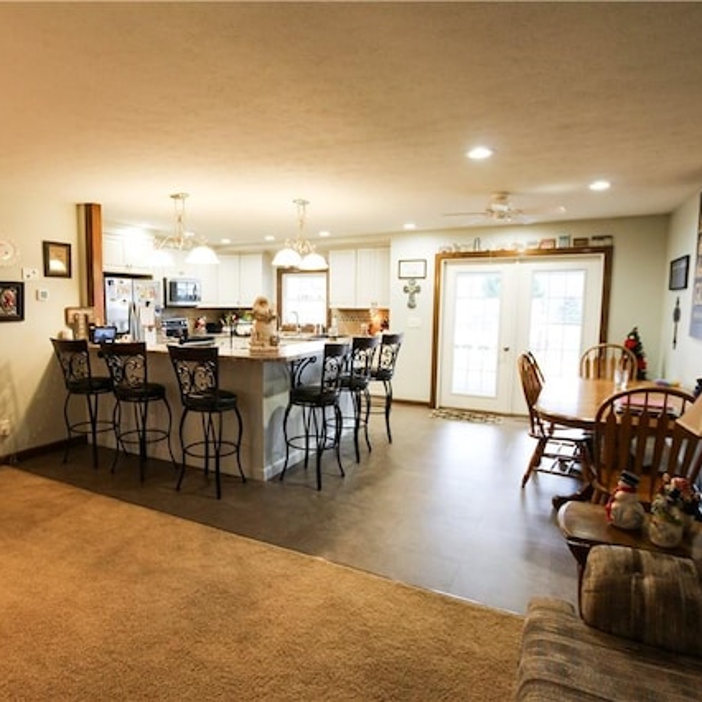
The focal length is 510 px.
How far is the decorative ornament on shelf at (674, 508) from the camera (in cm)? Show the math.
Opposite edges: (679, 476), (666, 549)
Actual span ≈ 26.2 cm
Apparent span = √((679 - 666)² + (549 - 476)²) = 74 px
Distance from the camera = focal length · actual span / apparent span = 510 · 26.2 / 74 = 180.6 cm
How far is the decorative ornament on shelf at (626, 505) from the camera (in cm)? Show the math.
Opposite edges: (622, 471), (631, 532)
Actual span ≈ 22.8 cm
Apparent span = √((631 - 622)² + (532 - 471)²) = 62 px
Distance from the camera = focal length · actual span / apparent span = 510 · 22.8 / 62 = 187.5 cm
